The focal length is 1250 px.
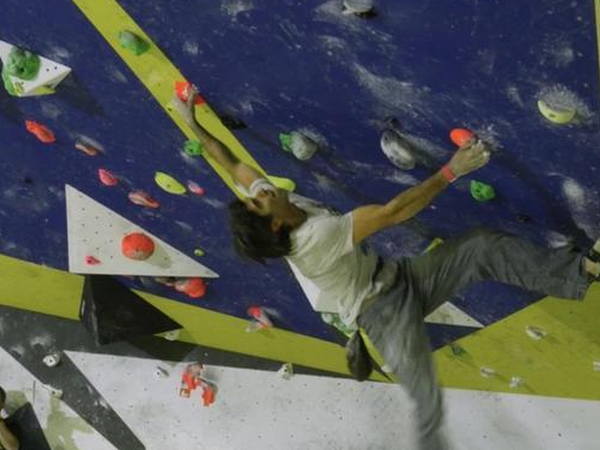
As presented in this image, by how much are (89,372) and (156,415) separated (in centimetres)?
34

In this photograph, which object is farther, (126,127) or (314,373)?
(314,373)

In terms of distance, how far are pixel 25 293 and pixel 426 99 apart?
2.38m

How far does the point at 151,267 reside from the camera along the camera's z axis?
15.2ft

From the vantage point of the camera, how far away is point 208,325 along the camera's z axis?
4.89 m

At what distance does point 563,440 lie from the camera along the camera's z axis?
4530mm

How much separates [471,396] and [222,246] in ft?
3.59

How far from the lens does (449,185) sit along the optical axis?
11.8 feet

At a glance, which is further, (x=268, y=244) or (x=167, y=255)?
(x=167, y=255)

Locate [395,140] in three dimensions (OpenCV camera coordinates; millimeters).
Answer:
(266, -236, 3496)

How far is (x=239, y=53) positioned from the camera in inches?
137

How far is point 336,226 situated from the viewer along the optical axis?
334cm

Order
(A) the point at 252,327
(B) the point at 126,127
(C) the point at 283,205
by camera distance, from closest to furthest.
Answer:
1. (C) the point at 283,205
2. (B) the point at 126,127
3. (A) the point at 252,327

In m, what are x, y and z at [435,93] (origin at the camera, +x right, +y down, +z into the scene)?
(0.36, -0.35, 3.31)

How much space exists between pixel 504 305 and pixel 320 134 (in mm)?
933

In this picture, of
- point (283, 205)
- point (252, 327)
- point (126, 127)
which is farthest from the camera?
point (252, 327)

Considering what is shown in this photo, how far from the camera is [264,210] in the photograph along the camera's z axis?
3.30 m

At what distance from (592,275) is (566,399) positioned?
110cm

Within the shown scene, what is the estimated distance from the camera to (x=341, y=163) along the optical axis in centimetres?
374

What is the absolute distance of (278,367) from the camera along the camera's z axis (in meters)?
4.95

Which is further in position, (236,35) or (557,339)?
(557,339)

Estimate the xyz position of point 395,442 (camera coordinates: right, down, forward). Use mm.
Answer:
(366, 836, 4836)

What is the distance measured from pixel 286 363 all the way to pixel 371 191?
130cm
